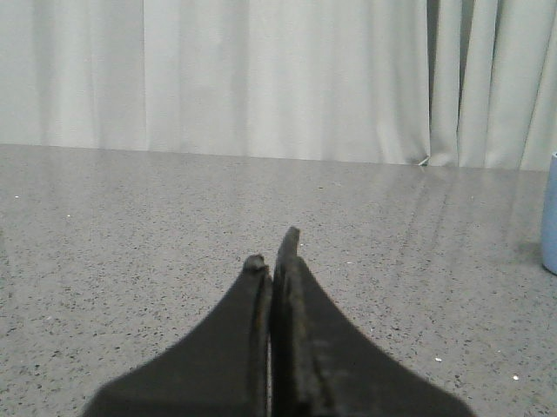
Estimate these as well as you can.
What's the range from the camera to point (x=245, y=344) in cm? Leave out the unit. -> 7.3
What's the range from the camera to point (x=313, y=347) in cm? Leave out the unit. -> 7.2
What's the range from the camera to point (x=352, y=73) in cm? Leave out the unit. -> 75.6
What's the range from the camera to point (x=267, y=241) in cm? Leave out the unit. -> 42.8
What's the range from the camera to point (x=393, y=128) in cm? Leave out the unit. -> 79.3
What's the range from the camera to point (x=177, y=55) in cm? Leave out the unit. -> 73.3
